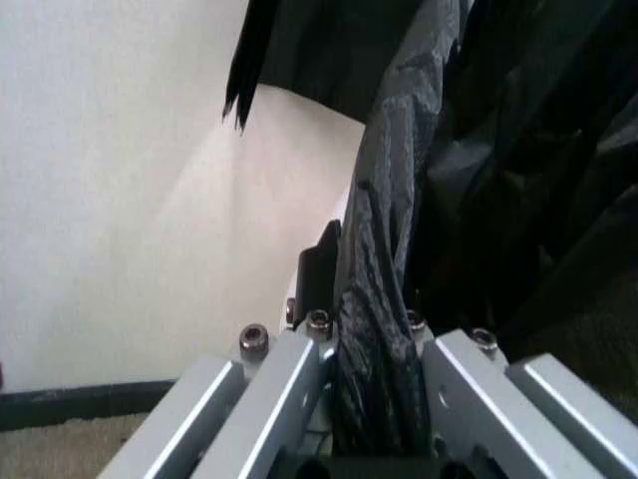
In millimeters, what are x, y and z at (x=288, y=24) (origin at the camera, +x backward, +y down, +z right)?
(-296, -150, -26)

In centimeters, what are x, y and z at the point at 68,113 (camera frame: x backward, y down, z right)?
(-29.3, -8.8, -22.8)

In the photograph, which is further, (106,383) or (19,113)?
(106,383)

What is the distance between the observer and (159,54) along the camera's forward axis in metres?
0.29

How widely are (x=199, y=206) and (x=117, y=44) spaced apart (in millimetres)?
141

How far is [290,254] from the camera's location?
442mm

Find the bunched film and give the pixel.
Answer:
(384,299)

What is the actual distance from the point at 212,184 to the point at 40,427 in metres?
0.36

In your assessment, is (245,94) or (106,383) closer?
(245,94)

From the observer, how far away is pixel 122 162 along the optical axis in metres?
0.33

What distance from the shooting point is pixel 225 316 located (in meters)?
0.46

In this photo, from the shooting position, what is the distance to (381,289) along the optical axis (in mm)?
92

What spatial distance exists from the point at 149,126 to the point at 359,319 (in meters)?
0.30

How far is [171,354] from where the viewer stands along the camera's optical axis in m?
0.47

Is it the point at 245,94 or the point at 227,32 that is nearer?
the point at 245,94

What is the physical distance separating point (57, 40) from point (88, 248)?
0.17 meters

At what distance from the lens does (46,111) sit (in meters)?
0.29

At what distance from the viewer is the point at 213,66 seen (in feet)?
1.01
